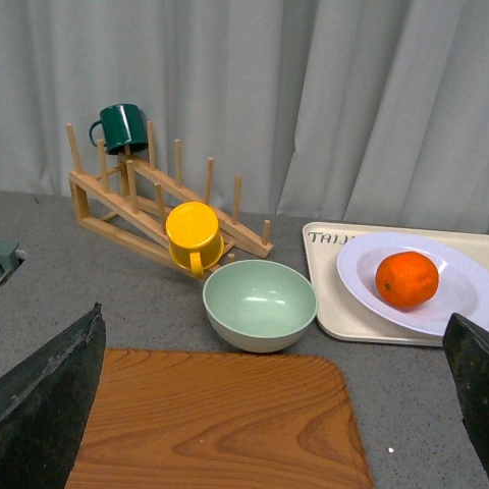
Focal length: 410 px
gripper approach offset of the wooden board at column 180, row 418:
0.18 m
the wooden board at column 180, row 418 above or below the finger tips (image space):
below
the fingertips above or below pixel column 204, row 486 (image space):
above
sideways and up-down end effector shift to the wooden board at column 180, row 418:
left by 0.06 m; down by 0.27 m
